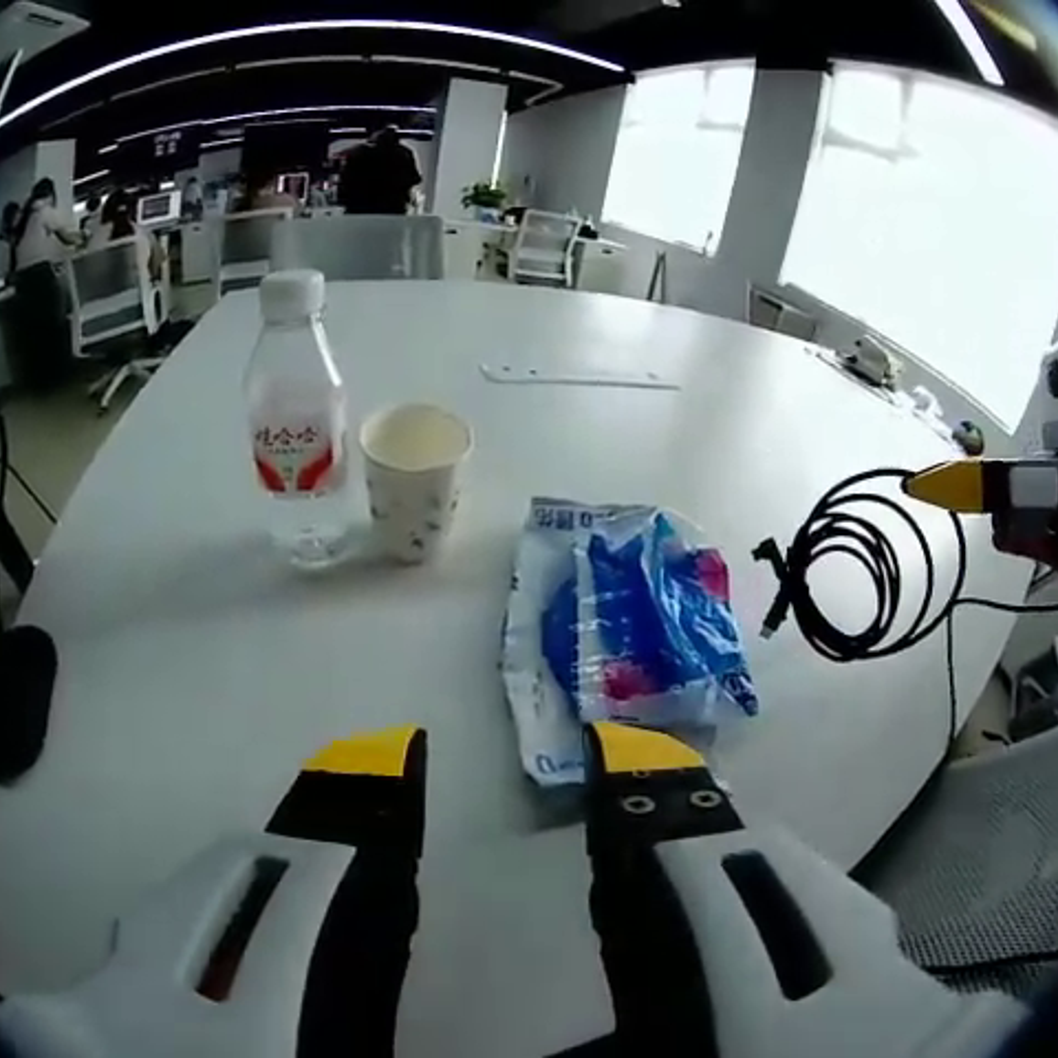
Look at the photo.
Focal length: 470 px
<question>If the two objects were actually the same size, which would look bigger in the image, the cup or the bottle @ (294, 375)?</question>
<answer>the bottle</answer>
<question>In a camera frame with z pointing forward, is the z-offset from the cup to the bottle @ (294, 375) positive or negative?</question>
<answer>negative</answer>
